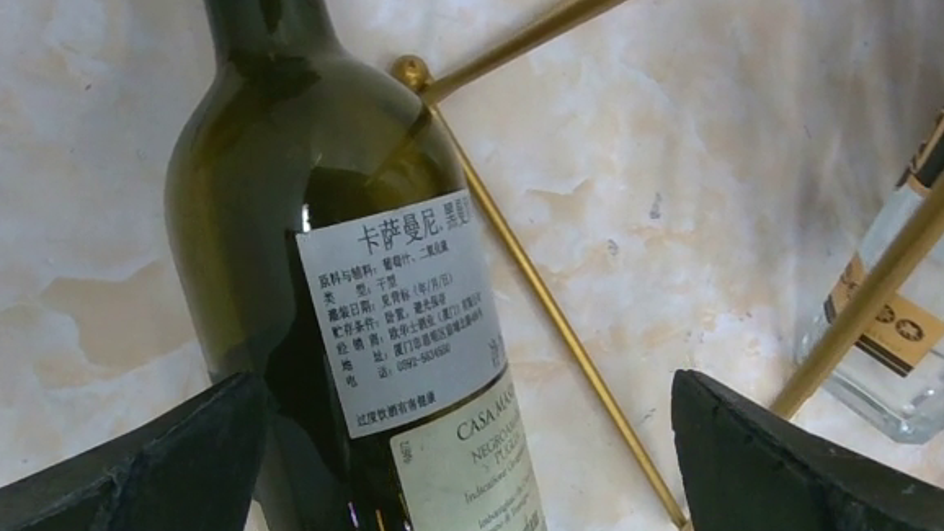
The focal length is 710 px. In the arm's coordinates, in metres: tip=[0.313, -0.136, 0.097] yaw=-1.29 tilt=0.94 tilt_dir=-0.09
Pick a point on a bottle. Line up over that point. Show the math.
Bottle: pixel (322, 221)
Spot straight below the gripper: (448, 380)
Error right in the picture ≈ -0.027 m
Error up in the picture ≈ 0.035 m
Picture right, in the arm's axes = (cos(yaw), sin(yaw)) = (cos(-1.29), sin(-1.29)) = (0.277, -0.961)
Picture up, in the arm's axes = (-sin(yaw), cos(yaw)) = (0.961, 0.277)
Move = error right * picture right + error up * picture up = -0.027 * (0.277, -0.961) + 0.035 * (0.961, 0.277) = (0.026, 0.036) m
New position = tip + move = (0.313, -0.136) + (0.026, 0.036) = (0.339, -0.100) m
Length of the move = sqrt(0.026^2 + 0.036^2) = 0.044 m
Lined up before moving (within 0.02 m)? 0.044 >= 0.02, so no
